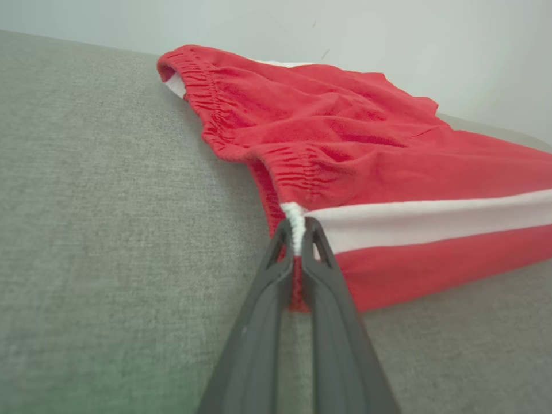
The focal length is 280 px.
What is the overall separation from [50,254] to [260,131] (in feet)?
0.389

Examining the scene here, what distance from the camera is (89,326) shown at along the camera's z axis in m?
0.095

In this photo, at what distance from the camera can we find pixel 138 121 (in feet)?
0.584

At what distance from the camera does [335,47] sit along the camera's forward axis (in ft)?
1.598

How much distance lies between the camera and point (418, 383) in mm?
109

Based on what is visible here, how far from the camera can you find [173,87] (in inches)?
8.59

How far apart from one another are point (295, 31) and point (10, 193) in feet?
1.518

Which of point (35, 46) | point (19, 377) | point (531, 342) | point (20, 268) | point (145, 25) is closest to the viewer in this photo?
point (19, 377)

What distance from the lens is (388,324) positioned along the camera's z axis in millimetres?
123

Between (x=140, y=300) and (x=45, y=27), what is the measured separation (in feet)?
1.614

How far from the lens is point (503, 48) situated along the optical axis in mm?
532

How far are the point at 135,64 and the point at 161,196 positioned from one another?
16.2cm

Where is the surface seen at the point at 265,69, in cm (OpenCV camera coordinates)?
(-0.8, -11.4, 24.0)

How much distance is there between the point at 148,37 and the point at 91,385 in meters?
0.483

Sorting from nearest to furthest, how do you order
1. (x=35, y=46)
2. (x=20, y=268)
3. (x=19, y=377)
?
(x=19, y=377)
(x=20, y=268)
(x=35, y=46)

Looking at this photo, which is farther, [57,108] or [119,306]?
[57,108]

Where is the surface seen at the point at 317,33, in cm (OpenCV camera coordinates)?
(7.0, -28.7, 46.9)

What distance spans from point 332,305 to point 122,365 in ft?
0.237

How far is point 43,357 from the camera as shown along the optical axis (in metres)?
0.086

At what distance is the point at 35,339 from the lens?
8.8 cm

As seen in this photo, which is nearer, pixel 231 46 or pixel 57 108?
pixel 57 108

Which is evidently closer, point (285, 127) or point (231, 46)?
point (285, 127)

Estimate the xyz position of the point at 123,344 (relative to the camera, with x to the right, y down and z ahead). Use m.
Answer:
(-0.051, 0.046, 0.094)
